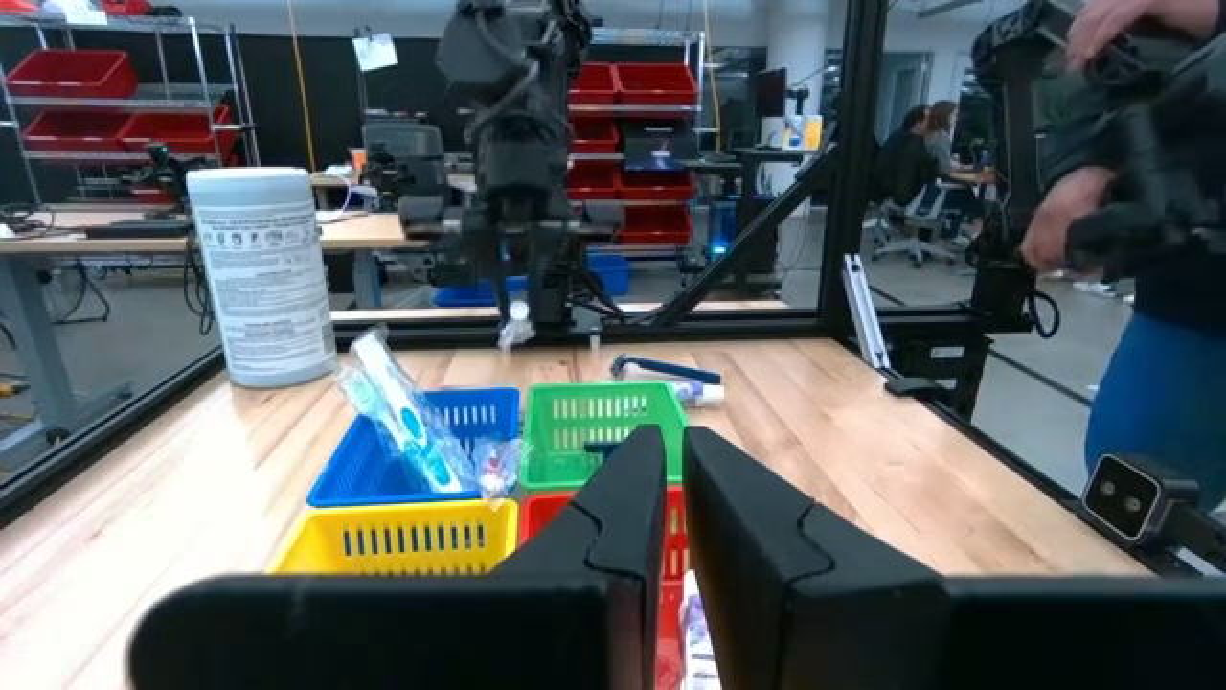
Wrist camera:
toward the blue basket seen at (364, 480), the camera-relative depth direction for the white cylindrical container seen at (253, 202): closer
In image terms, the vertical direction the white cylindrical container seen at (253, 202) must move to reach the blue basket seen at (364, 480) is down.
the way the blue basket seen at (364, 480) has to move sideways to be horizontally centred in the shot: right.
